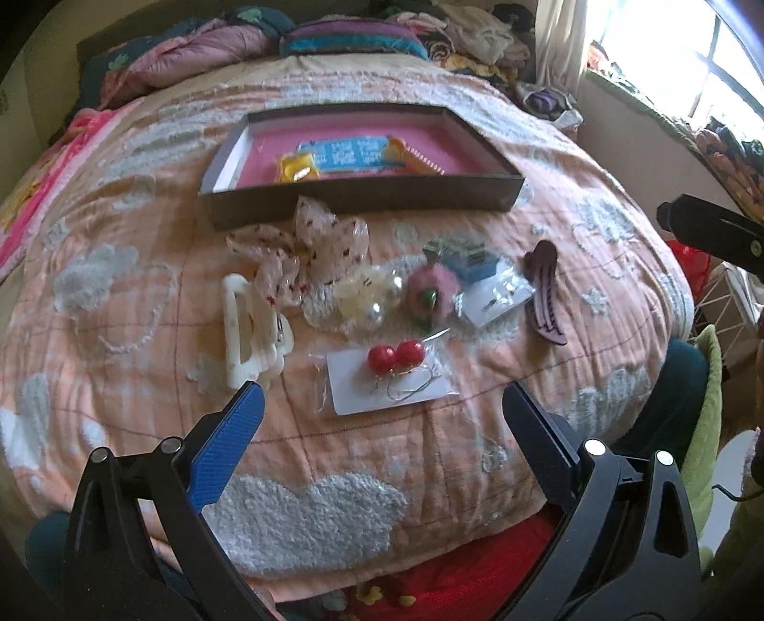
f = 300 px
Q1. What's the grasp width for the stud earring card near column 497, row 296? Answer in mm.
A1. 31 mm

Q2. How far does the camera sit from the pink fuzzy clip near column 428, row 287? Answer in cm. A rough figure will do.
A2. 18 cm

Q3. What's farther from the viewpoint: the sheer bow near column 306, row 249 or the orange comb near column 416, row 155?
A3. the orange comb

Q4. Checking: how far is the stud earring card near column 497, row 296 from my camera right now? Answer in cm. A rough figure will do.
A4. 21 cm

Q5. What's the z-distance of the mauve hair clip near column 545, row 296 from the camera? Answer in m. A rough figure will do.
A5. 0.22 m

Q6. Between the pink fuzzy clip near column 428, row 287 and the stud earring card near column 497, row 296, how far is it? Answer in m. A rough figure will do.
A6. 0.06 m

